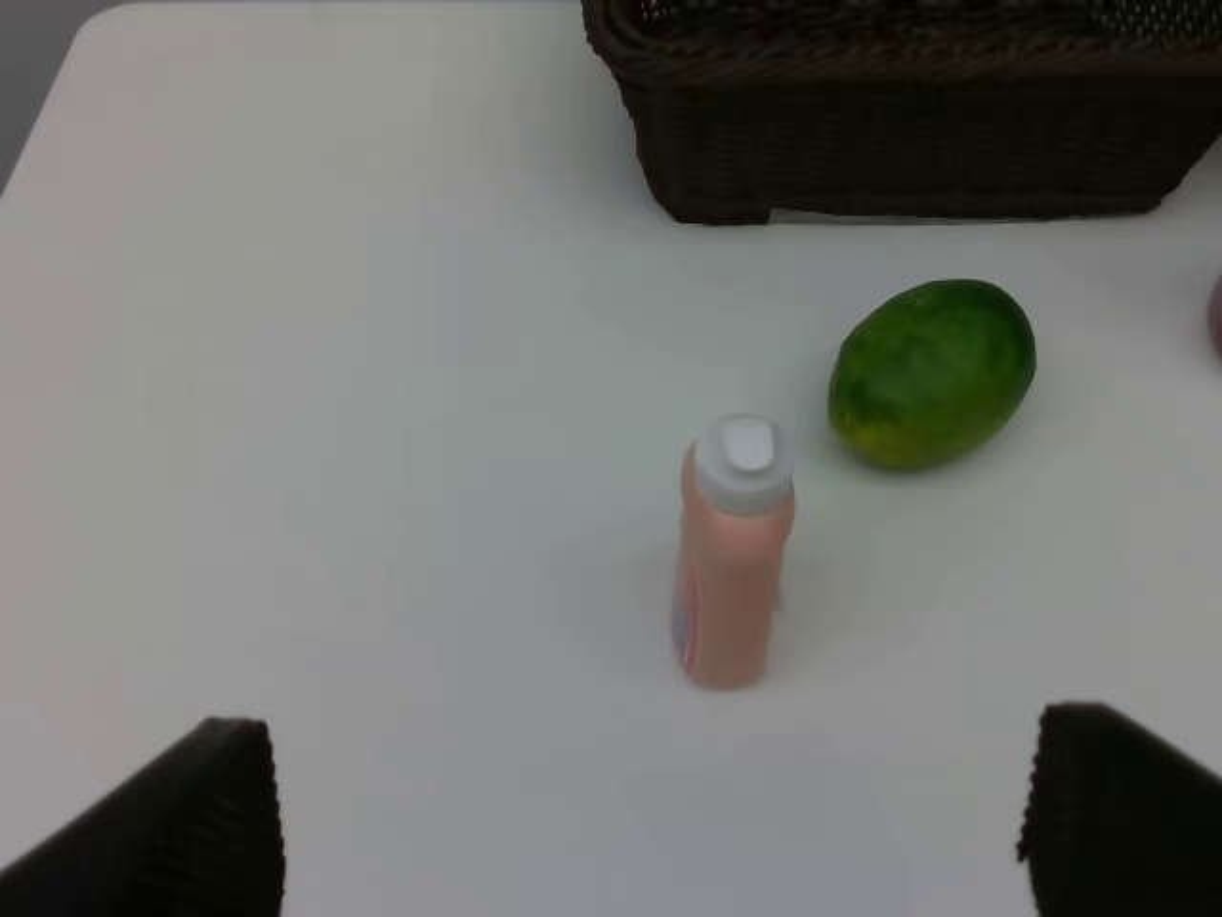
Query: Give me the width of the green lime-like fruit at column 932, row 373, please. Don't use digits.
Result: Three inches
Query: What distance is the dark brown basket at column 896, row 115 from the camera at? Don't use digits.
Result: Nineteen inches
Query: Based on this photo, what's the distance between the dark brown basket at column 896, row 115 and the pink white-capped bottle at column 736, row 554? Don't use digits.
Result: Nine inches
